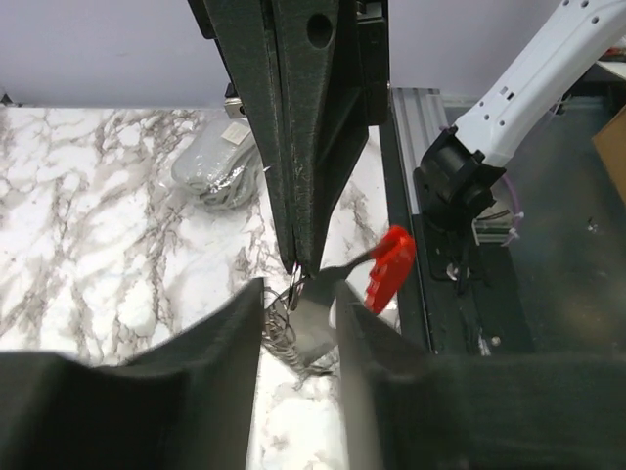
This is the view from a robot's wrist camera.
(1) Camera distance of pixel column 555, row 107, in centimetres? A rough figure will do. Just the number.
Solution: 70
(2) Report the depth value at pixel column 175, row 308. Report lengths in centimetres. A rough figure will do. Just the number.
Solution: 48
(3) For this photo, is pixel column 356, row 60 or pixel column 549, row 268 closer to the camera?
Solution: pixel column 356, row 60
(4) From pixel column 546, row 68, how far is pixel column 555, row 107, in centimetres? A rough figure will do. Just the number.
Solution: 40
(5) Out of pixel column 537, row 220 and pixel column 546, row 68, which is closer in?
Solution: pixel column 546, row 68
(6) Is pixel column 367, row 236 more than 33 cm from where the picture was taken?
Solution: Yes.
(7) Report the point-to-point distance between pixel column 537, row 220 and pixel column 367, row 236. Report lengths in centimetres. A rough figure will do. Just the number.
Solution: 26
